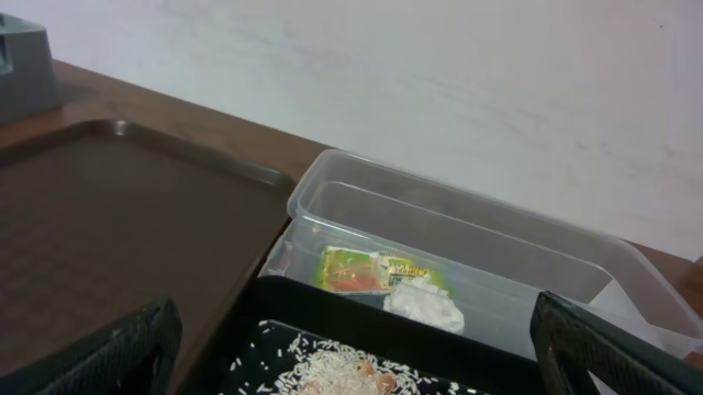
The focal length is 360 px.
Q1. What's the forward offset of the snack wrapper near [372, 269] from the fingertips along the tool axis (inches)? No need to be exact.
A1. Still 7 in.

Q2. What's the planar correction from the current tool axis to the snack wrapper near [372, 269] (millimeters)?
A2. Go 19 mm to the right and 102 mm down.

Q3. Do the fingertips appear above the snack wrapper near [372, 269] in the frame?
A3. No.

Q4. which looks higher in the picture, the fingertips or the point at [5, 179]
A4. In the picture, the point at [5, 179] appears higher than the fingertips.

